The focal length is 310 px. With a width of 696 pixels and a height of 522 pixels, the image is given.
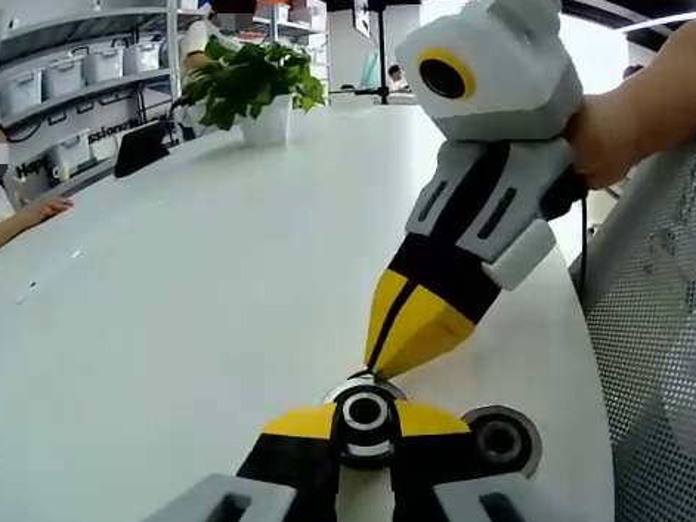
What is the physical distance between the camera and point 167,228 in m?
0.362

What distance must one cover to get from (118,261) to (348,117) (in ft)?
3.565

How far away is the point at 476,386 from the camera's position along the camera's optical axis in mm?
147

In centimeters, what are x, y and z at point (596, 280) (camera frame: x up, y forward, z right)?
(-1.5, 19.4, 19.8)

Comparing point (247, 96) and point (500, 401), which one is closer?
point (500, 401)

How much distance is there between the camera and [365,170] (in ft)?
1.596

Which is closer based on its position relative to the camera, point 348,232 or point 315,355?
point 315,355

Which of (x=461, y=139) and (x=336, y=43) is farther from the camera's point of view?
(x=336, y=43)

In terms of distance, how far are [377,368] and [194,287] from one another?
183 mm

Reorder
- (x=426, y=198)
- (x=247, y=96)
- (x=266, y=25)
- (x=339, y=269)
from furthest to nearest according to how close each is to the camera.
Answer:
(x=266, y=25), (x=247, y=96), (x=339, y=269), (x=426, y=198)

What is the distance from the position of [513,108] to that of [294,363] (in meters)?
0.171

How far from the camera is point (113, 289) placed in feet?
0.825

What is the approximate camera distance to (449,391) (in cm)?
14.7

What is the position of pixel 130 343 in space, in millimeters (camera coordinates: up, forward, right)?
(-61, 189, -166)

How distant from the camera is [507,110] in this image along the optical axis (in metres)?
0.107

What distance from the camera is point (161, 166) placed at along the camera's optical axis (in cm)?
76.1

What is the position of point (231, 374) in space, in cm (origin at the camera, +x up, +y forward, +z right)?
(-6.6, 16.7, -7.0)

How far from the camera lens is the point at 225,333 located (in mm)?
197

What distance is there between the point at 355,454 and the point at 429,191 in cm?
13.6

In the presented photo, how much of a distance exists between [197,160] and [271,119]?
22.5cm

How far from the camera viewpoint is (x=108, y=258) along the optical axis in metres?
0.311

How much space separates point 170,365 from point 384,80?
85.37 inches

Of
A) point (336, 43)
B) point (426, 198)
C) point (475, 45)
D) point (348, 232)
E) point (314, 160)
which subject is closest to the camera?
point (475, 45)
